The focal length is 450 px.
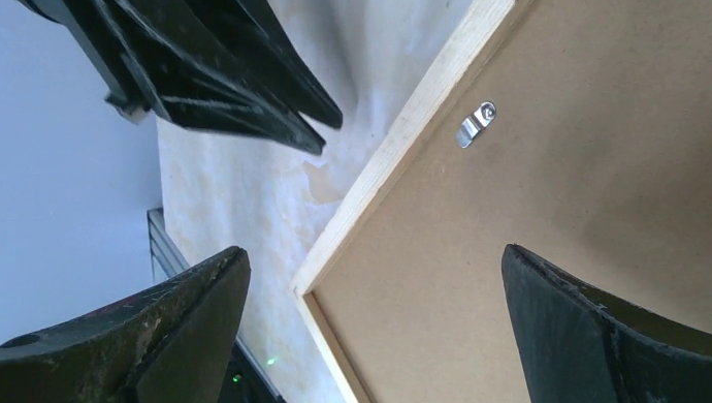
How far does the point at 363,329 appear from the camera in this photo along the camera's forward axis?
274mm

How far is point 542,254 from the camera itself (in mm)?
168

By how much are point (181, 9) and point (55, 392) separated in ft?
0.504

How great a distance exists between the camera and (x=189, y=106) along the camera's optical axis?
225mm

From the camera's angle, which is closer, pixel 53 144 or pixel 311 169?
pixel 311 169

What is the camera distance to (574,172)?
151 mm

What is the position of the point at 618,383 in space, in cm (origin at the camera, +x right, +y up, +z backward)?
(4.6, -3.2, -7.4)

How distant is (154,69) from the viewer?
0.203 m

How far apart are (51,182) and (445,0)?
1.836 ft

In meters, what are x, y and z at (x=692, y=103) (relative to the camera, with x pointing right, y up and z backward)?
(0.096, 0.028, -0.119)

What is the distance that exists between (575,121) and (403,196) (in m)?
0.093

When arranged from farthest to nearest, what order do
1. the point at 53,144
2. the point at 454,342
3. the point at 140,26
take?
the point at 53,144 > the point at 454,342 > the point at 140,26

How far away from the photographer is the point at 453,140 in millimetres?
189

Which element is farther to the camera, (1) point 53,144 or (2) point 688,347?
(1) point 53,144

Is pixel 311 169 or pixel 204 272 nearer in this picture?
pixel 204 272

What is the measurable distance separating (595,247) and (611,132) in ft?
0.132

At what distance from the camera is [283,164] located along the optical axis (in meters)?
0.323

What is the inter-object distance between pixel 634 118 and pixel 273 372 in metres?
0.388

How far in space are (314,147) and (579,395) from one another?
0.165 m

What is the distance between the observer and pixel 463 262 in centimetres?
20.0

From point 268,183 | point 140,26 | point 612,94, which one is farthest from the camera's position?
point 268,183

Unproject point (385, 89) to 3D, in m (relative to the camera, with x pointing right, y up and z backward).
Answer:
(0.015, 0.057, -0.224)

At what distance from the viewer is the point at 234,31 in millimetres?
202
